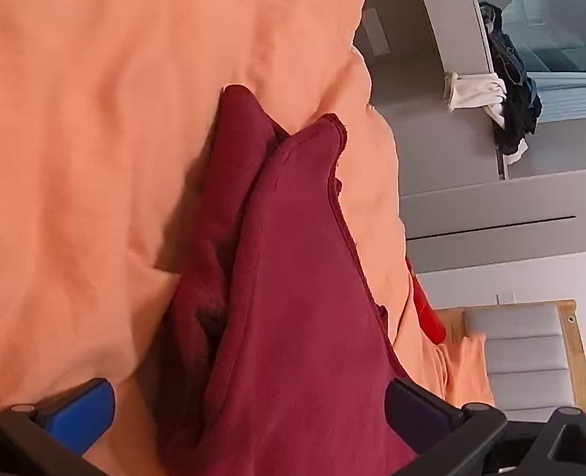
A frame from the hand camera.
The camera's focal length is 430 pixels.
Q1. Compared to pixel (x=307, y=105), how much farther from the lens is pixel (x=433, y=247)? Report lengths in m.
A1. Roughly 1.83 m.

Q2. Pixel (x=554, y=241) further away than pixel (x=261, y=23)? (yes/no)
A2. Yes.

Q3. Compute the depth of pixel (x=557, y=363) in camera coordinates. Report lengths in m.
A3. Roughly 1.38 m.

Q4. what depth is pixel (x=380, y=20) at
Report lengths in m.
A4. Roughly 1.91 m.

Q5. If I'm looking through this camera, how far away is pixel (x=332, y=28)? Report lengths in m.
A5. Roughly 0.41 m.

Q6. How far off is pixel (x=554, y=241) from pixel (x=261, y=23)? Report lengths in m.
A6. Roughly 2.20 m.

Q7. How distant is pixel (x=380, y=20) from pixel (x=433, y=247)? Report lengths in m.
A7. Roughly 1.19 m.

Q8. Could you tell me how far apart pixel (x=332, y=28) and pixel (x=557, y=363) really are? Report lengths in m.
A8. Roughly 1.55 m.

